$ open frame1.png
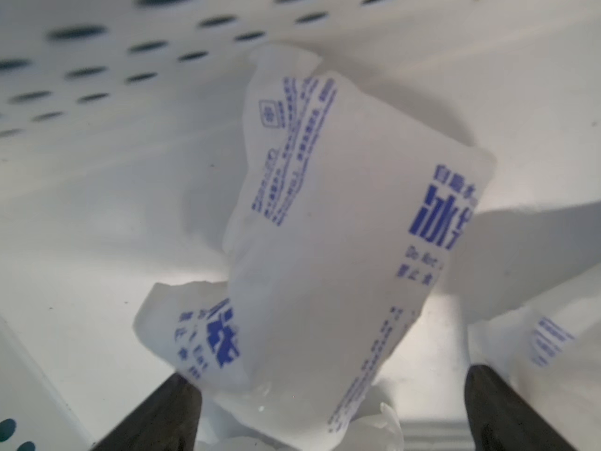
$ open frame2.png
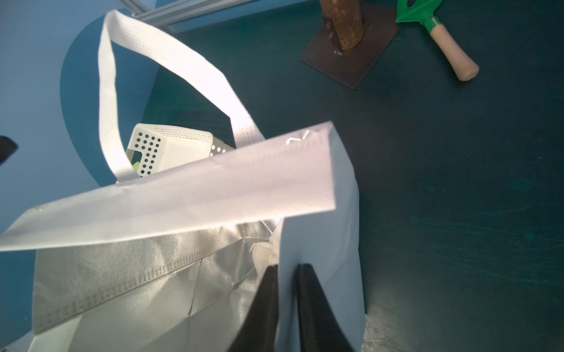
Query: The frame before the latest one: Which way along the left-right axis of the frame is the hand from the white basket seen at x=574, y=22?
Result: left
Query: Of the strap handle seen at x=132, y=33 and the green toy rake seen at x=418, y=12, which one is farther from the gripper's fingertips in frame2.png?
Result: the green toy rake
